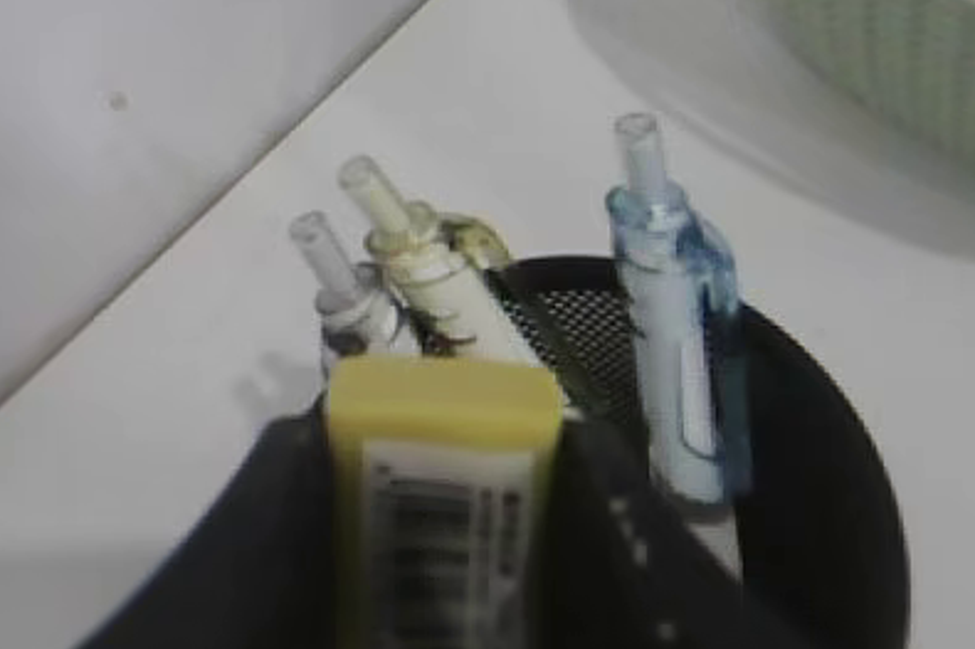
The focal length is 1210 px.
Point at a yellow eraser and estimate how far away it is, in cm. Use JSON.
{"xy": [440, 546], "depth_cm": 10.7}
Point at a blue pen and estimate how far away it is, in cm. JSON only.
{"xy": [677, 324], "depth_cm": 15.9}
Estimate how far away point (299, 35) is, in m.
0.31
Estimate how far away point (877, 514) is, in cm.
14.9
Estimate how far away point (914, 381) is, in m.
0.25
